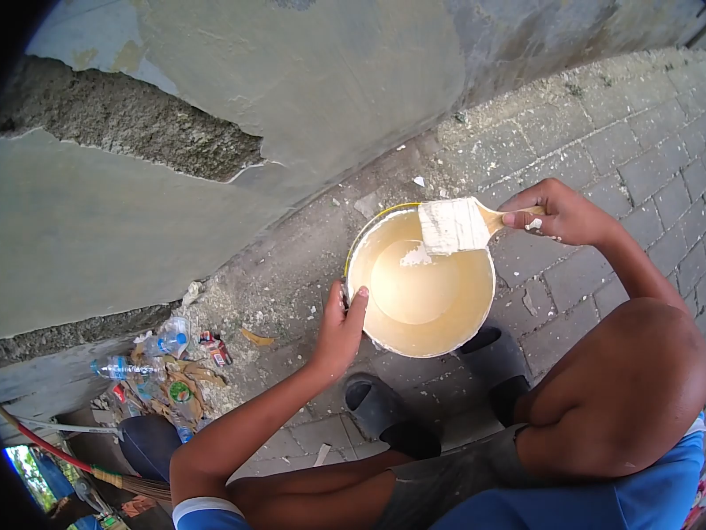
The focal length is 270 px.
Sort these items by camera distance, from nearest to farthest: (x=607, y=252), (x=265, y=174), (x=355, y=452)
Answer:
(x=607, y=252)
(x=265, y=174)
(x=355, y=452)

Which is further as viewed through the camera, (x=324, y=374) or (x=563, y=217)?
(x=324, y=374)

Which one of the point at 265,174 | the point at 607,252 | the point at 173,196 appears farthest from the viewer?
the point at 265,174

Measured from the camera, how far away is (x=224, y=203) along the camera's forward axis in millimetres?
386

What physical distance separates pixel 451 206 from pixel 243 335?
1.940 ft

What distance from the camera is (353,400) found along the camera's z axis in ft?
1.81

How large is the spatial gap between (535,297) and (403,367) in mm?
316

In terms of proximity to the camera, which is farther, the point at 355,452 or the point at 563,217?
the point at 355,452

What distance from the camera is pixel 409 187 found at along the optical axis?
0.52 m

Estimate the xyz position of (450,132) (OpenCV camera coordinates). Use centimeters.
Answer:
(19.1, -26.8, 47.8)

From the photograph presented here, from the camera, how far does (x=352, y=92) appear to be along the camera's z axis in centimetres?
29.7

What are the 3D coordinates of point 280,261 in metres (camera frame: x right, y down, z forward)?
(-0.166, -0.008, 0.607)

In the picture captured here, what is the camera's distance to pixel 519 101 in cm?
42.0

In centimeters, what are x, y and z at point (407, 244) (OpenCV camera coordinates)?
(10.7, -4.1, 52.3)

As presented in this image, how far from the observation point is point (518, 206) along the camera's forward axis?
0.27 metres

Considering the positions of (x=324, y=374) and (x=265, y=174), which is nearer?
(x=324, y=374)

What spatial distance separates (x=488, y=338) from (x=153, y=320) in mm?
849

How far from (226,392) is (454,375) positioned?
64.2 cm

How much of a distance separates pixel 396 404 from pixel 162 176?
1.905ft

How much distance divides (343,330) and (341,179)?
1.059ft

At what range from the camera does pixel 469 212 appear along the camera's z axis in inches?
12.06

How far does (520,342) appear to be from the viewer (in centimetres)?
46.5

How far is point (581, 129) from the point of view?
1.255 feet
